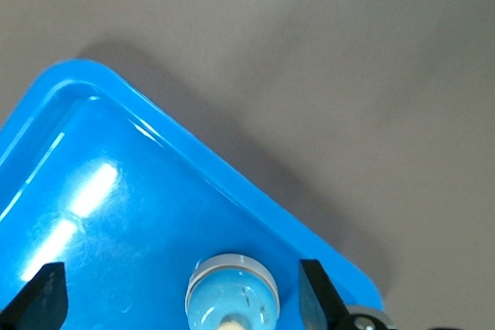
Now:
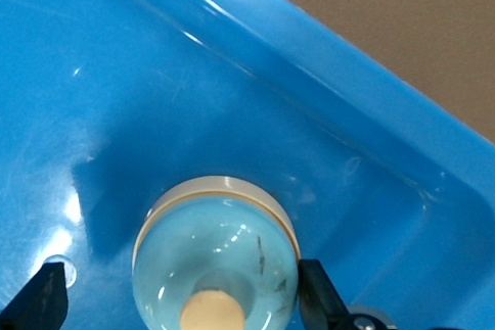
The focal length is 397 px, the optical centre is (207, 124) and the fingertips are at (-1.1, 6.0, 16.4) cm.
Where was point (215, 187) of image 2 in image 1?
[235, 262]
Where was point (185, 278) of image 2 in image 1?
[217, 314]
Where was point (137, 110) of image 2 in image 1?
[185, 222]
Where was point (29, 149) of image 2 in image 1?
[121, 236]
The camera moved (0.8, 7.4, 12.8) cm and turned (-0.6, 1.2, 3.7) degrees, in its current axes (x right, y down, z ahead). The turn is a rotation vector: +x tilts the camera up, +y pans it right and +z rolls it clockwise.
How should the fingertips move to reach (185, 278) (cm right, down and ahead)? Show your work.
In image 1: (217, 314)
Lens distortion: too large to triangulate
Depth ≈ 12.7 cm
Right of the camera = (x − centre x) × depth / focal length = (185 − 207) × 12.7 / 397 = -0.7 cm
Down from the camera = (y − centre y) × depth / focal length = (278 − 124) × 12.7 / 397 = 4.9 cm
Offset = (right, down, depth) − fingertips = (-0.7, 4.9, 12.7) − (-1.1, 6.0, 16.4) = (0.4, -1.1, -3.7) cm
Between the fingers? maybe
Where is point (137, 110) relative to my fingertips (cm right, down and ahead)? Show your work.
In image 1: (185, 222)
Lens distortion: small
With the camera's turn undone = (185, 222) rotated by (0.6, -1.2, -3.7) degrees = (183, 219)
Parallax in y = 219 − 110 = 109 px
Pixels from centre = 219 − 124 = 95 px
Depth = (focal length × move down − pixels from centre × move ahead) / parallax = (397 × 7.4 − 95 × 12.8) / 109 = (2937.8 − 1216) / 109 = 1721.8 / 109 = 15.8 cm
Right of the camera = (x − centre x) × depth / focal length = (137 − 207) × 15.8 / 397 = -2.8 cm
Down from the camera = (y − centre y) × depth / focal length = (110 − 124) × 15.8 / 397 = -0.6 cm
Offset = (right, down, depth) − fingertips = (-2.8, -0.6, 15.8) − (-1.1, 6.0, 16.4) = (-1.7, -6.6, -0.6) cm
Between the fingers? no
